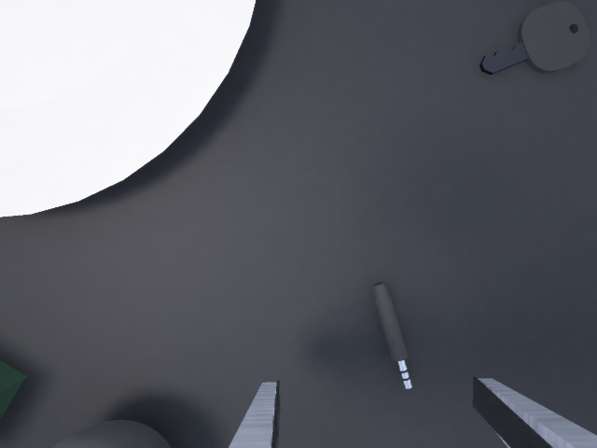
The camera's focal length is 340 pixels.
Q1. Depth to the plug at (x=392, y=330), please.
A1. ~5.7 in

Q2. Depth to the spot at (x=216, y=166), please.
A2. ~5.9 in

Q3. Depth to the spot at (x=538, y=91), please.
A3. ~5.9 in

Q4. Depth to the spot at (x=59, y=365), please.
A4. ~6.0 in

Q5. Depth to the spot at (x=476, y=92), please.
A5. ~5.9 in

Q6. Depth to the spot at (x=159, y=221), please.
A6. ~6.0 in

